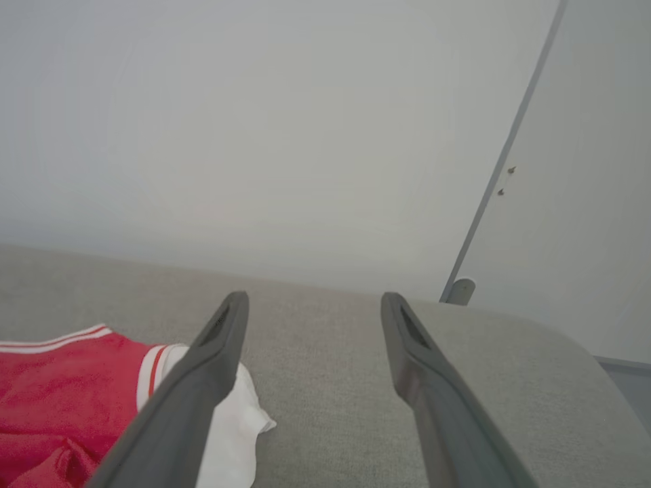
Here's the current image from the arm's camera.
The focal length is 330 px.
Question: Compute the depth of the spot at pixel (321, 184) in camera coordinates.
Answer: It's roughly 20.2 inches from the lens.

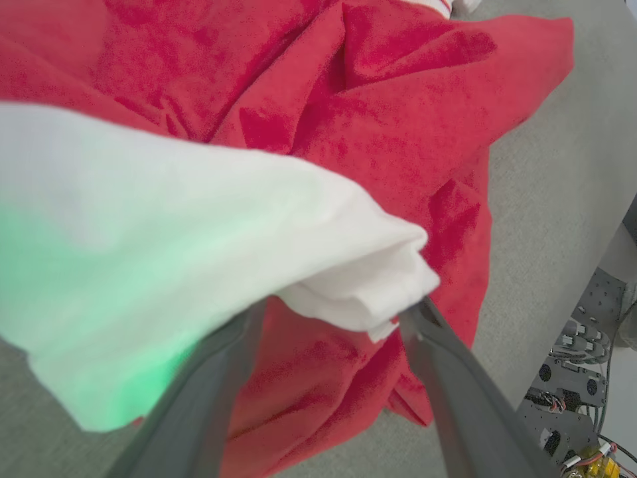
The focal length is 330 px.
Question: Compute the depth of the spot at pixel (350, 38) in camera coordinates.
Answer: It's roughly 6.2 inches from the lens.

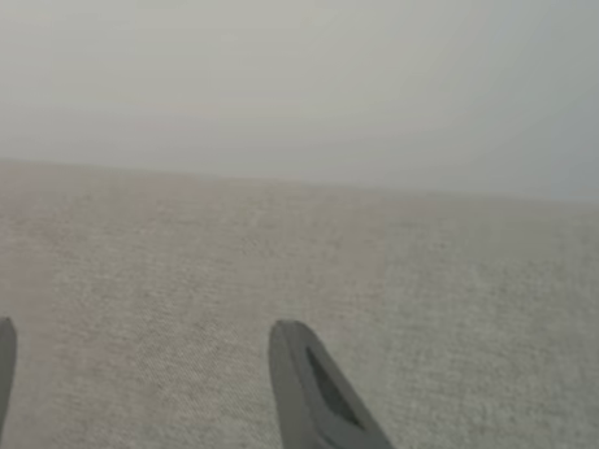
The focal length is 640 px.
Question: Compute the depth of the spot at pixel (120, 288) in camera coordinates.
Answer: It's roughly 8.7 inches from the lens.

